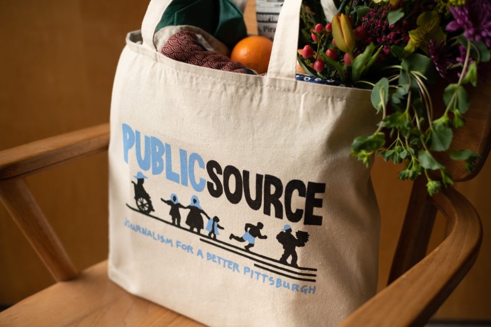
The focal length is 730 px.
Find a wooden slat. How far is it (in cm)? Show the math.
Pixel: (413, 230)
Endpoints: (389, 283), (425, 178)
Size in pixels = sqrt((425 - 389)**2 + (283 - 178)**2) = 111 px
Real size ~ 20.2 cm
Depth = focal length * real size / size in pixels = 730 * 20.2 / 111 = 132.8 cm
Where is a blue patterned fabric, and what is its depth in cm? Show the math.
Pixel: (318, 80)
Endpoints: (295, 76), (349, 85)
Size in pixels = sqrt((349 - 295)**2 + (85 - 76)**2) = 55 px
Real size ~ 8.7 cm
Depth = focal length * real size / size in pixels = 730 * 8.7 / 55 = 115.5 cm
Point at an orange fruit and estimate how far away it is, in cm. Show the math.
Pixel: (253, 53)
Endpoints: (231, 50), (270, 55)
Size in pixels = sqrt((270 - 231)**2 + (55 - 50)**2) = 39 px
Real size ~ 7.2 cm
Depth = focal length * real size / size in pixels = 730 * 7.2 / 39 = 134.8 cm
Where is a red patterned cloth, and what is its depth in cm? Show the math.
Pixel: (199, 53)
Endpoints: (165, 42), (255, 73)
Size in pixels = sqrt((255 - 165)**2 + (73 - 42)**2) = 95 px
Real size ~ 16.4 cm
Depth = focal length * real size / size in pixels = 730 * 16.4 / 95 = 126.0 cm
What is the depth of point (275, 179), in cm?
118.3
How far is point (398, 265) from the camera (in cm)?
138.5
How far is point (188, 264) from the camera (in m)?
1.33
